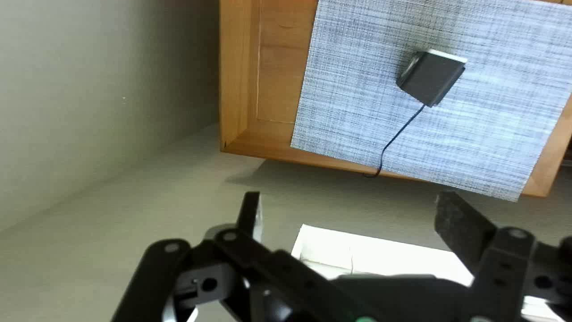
What's the distance to the spot at pixel (x=337, y=51) from the camera position?
Options: 0.601 m | 0.303 m | 1.190 m
0.601 m
From the camera, how far is the spot at pixel (x=422, y=258)?
Options: 0.526 m | 1.084 m | 0.255 m
0.526 m
Which of the spot at pixel (x=182, y=24) and the spot at pixel (x=102, y=193) is the camera farther from?
Options: the spot at pixel (x=102, y=193) | the spot at pixel (x=182, y=24)
the spot at pixel (x=182, y=24)
the spot at pixel (x=10, y=137) further than 0.3 m from cam
Options: No | Yes
Yes
Give me the depth of the spot at pixel (x=544, y=18).
Options: 0.142 m | 0.218 m | 0.510 m | 0.333 m
0.510 m
